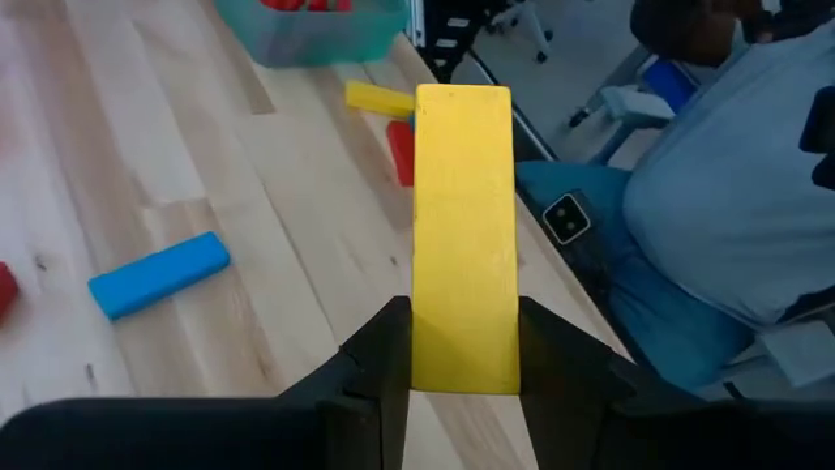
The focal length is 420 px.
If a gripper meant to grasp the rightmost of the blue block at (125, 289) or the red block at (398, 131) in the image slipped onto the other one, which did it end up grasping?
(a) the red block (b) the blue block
b
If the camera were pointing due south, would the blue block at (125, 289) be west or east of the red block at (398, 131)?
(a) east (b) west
a
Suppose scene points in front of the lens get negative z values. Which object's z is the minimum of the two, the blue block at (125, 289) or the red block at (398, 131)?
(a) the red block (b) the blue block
a
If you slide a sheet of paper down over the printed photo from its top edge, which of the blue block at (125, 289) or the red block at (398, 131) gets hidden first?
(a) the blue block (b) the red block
b
